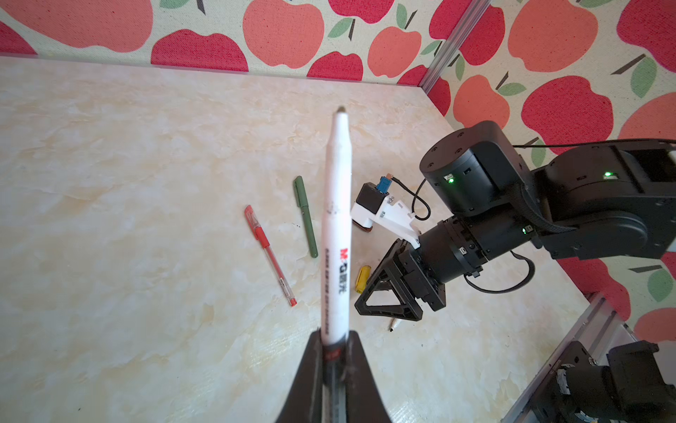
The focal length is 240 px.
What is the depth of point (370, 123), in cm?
59.1
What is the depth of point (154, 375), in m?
0.23
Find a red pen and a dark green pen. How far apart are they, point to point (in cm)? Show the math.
Red pen: pixel (254, 225), depth ~ 34.4 cm
Dark green pen: pixel (299, 187), depth ~ 40.1 cm
Gap in the image plane ~ 8.0 cm
Depth gap = 40.1 - 34.4 = 5.7 cm
Distance = sqrt(gap in the image plane**2 + depth gap**2) = sqrt(8.0**2 + 5.7**2) = 9.8 cm
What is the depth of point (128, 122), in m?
0.36
